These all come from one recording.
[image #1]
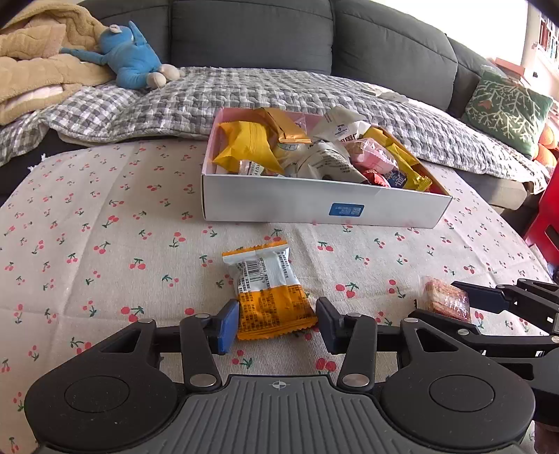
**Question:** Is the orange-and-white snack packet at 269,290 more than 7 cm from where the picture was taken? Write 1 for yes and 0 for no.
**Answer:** 1

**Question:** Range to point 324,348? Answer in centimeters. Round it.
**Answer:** 15

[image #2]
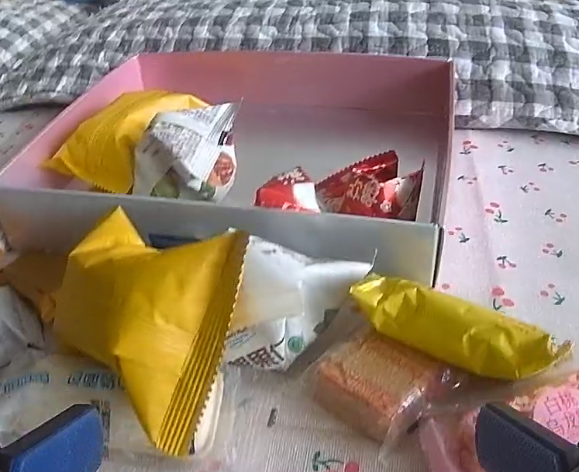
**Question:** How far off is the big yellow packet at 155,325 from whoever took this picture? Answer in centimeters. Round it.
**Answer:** 17

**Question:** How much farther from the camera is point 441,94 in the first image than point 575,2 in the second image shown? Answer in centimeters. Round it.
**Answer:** 37

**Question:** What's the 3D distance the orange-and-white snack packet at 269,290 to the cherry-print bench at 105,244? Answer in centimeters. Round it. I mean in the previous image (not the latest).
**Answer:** 15

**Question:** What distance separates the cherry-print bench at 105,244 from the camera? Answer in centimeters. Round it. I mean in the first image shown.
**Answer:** 19

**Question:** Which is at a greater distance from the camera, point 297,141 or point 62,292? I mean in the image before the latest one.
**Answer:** point 297,141

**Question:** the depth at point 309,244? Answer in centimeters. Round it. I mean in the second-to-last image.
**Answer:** 21

